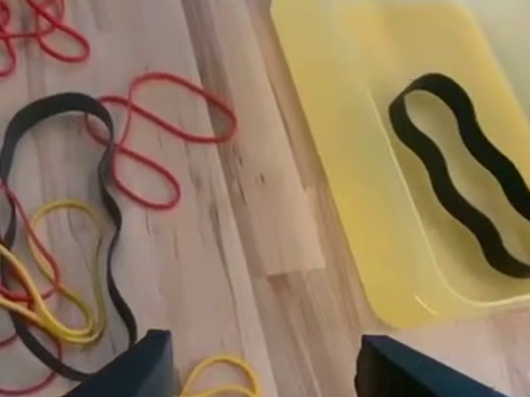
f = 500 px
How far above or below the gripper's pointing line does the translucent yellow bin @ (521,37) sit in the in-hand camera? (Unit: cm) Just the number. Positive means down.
-8.0
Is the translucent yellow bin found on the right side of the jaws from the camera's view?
Yes
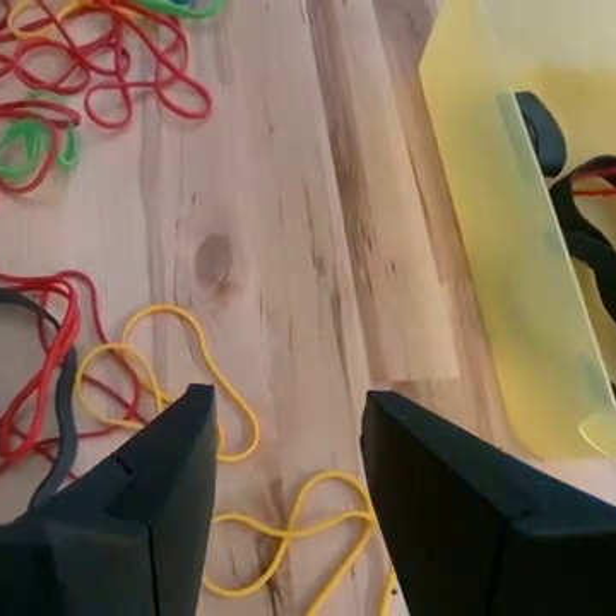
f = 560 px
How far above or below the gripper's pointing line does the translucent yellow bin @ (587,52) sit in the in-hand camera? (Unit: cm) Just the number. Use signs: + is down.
-8.5
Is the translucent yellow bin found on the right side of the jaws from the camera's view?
Yes
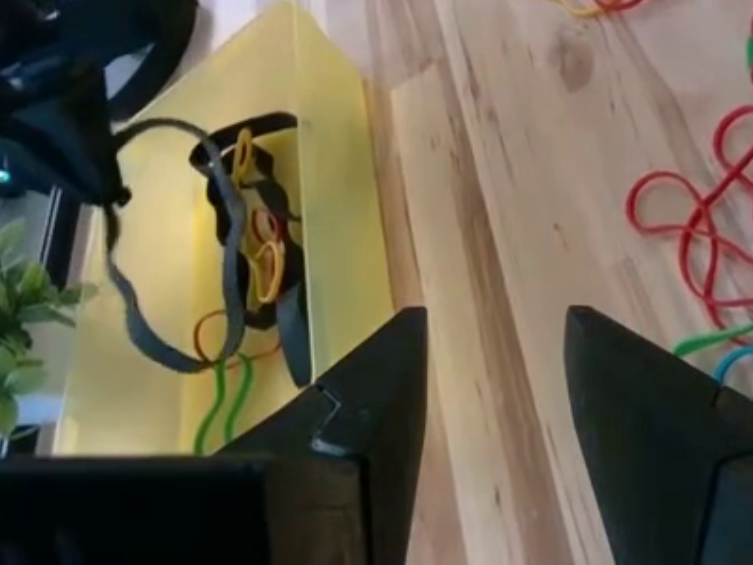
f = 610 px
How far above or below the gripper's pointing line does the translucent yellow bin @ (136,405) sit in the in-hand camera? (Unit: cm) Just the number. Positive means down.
16.0
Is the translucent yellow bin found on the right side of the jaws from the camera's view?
No
